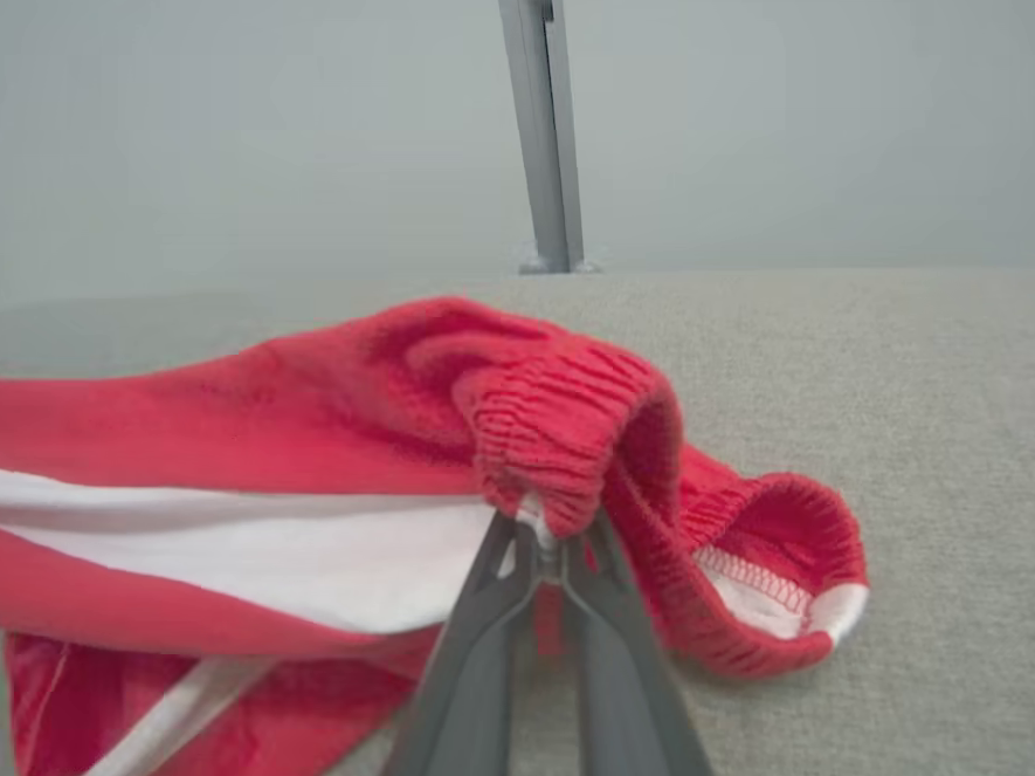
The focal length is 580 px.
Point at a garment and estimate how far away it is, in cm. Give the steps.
Location: (202, 522)
Edges: (319, 330), (339, 756)
Apparent size = sqrt((339 - 319)^2 + (756 - 330)^2) = 426 px
Real size ≈ 10.7 cm
Distance from the camera = focal length * real size / apparent size = 580 * 10.7 / 426 = 14.6 cm
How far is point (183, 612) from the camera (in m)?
0.126
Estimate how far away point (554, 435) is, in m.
0.094
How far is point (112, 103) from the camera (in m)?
0.672
